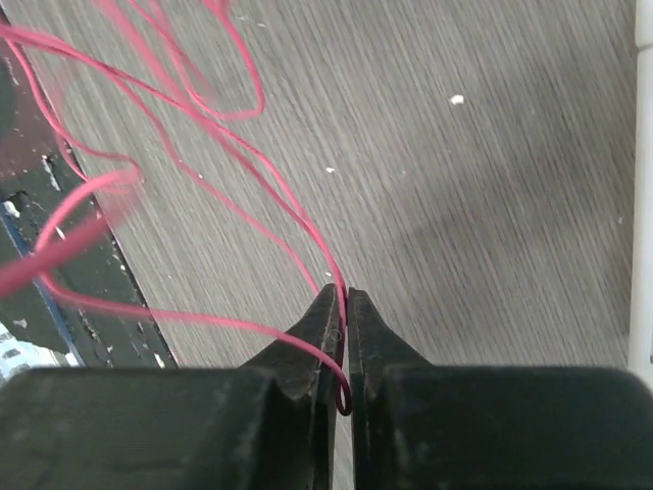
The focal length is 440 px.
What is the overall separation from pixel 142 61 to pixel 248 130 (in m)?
0.06

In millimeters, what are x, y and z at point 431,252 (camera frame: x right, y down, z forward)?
(47, 3, 197)

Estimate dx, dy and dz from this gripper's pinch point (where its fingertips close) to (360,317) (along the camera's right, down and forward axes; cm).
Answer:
(0.3, 0.1, -3.9)

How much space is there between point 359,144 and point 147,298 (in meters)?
0.15

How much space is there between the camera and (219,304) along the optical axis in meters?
0.24

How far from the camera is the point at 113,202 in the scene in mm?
241

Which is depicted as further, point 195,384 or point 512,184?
point 512,184

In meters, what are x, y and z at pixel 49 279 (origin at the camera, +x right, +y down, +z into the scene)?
(-0.161, 0.020, 0.265)

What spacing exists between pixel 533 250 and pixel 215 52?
168 mm

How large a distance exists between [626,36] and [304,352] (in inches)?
6.59

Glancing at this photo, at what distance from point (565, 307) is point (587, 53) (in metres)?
0.10

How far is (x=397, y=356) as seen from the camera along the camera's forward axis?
8.6 cm

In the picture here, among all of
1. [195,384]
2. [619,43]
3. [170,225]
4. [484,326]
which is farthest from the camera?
[170,225]

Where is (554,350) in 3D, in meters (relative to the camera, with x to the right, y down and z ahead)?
(0.102, 0.047, 0.190)

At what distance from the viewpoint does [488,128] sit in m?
0.18

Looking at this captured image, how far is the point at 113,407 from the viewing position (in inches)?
1.31

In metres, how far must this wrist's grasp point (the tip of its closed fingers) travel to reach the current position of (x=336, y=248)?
0.06

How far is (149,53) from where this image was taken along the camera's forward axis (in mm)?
215

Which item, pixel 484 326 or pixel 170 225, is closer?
pixel 484 326

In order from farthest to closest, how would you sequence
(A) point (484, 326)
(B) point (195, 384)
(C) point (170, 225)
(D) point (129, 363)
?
(D) point (129, 363)
(C) point (170, 225)
(A) point (484, 326)
(B) point (195, 384)

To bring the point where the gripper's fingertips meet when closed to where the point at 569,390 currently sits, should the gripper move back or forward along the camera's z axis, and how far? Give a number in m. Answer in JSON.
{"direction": "back", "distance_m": 0.117}

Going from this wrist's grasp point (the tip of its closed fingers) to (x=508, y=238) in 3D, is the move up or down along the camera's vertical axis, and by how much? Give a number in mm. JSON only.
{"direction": "up", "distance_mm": 20}

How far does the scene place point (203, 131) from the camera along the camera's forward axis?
216 mm

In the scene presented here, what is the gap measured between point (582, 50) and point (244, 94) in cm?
14.2

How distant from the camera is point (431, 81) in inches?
7.12

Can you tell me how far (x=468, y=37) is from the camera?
17.3cm

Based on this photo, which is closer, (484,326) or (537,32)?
(537,32)
